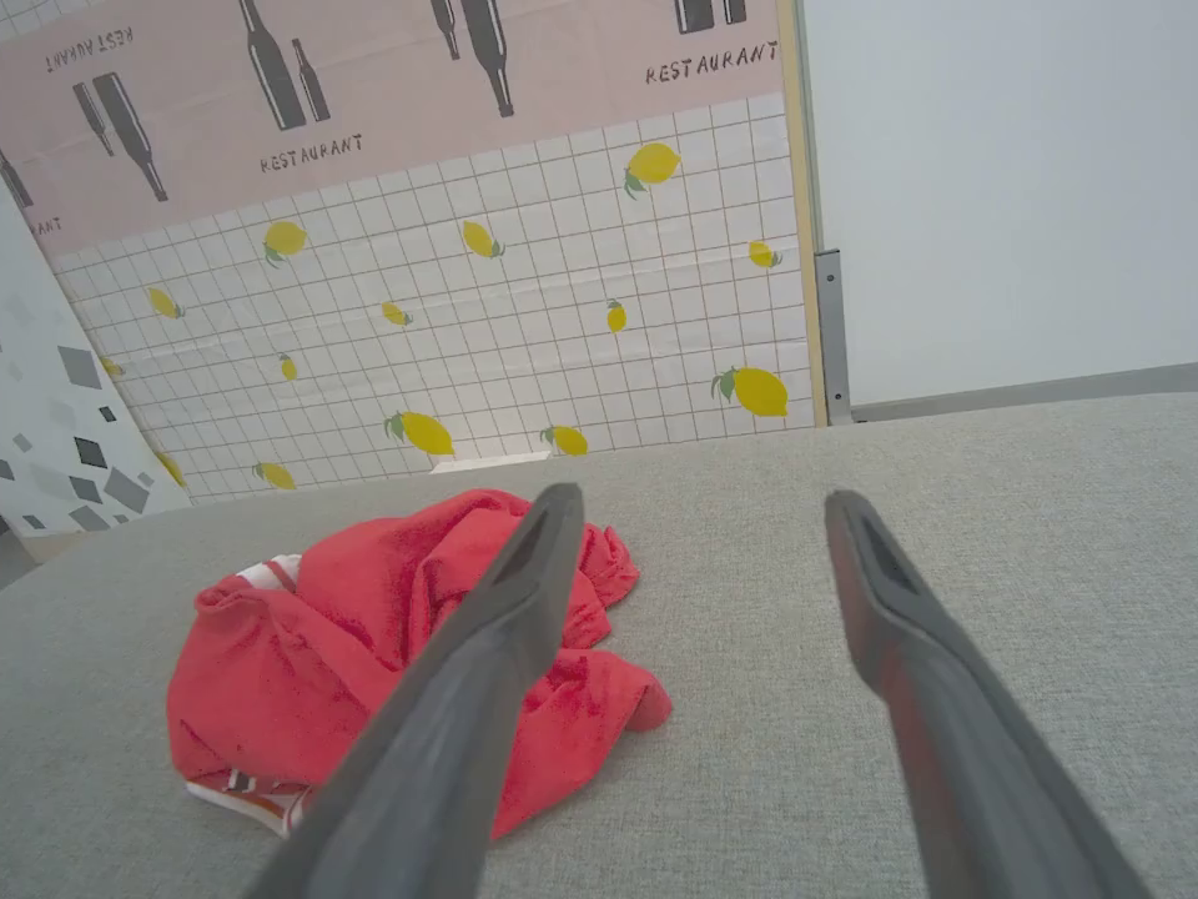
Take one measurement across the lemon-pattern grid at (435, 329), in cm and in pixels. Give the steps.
Physical span ≈ 43.1 cm
Edges: (415, 167), (449, 438)
Apparent span = √((449 - 415)² + (438 - 167)²) = 273 px
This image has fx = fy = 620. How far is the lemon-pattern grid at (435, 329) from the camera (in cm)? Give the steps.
Distance = focal length · physical span / apparent span = 620 · 43.1 / 273 = 97.9 cm
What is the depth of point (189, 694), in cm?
22.2
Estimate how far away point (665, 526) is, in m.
0.378
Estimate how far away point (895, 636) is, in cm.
7.9
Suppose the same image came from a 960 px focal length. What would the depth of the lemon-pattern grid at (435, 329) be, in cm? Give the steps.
Distance = focal length · physical span / apparent span = 960 · 43.1 / 273 = 151.6 cm
